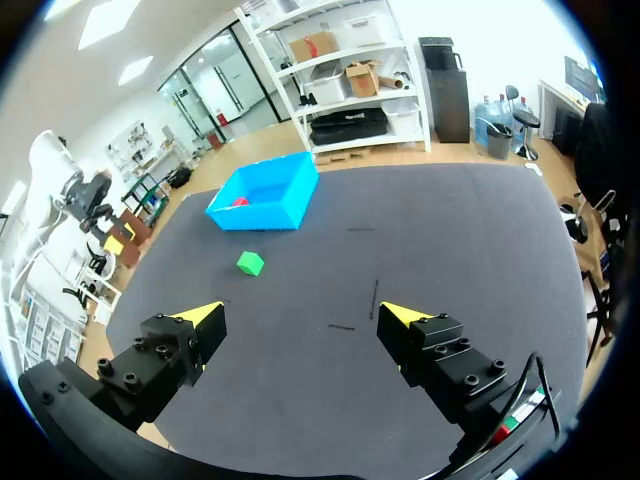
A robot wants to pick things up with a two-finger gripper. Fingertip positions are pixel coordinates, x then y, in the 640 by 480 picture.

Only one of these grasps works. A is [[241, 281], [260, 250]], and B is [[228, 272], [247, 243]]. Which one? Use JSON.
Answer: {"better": "A", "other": "misses"}

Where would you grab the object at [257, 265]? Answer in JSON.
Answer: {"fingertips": [[245, 281], [262, 252]]}

